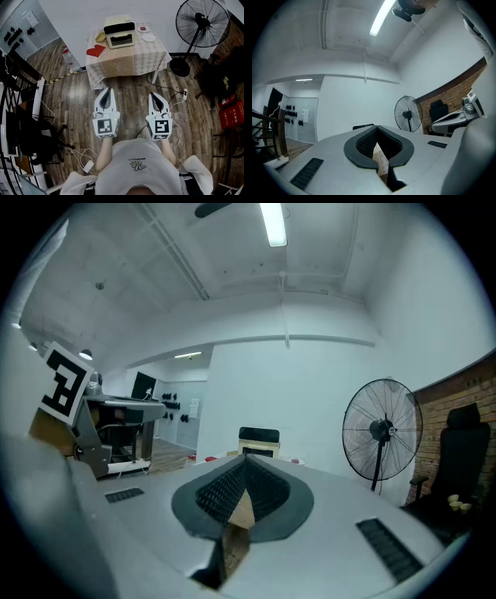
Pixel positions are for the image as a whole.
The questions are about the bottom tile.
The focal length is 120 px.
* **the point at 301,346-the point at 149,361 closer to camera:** point at 301,346
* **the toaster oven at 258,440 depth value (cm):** 66.6
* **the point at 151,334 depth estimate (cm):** 222.9
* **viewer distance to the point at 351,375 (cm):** 102.6
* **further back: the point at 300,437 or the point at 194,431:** point at 194,431
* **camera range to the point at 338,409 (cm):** 100.2
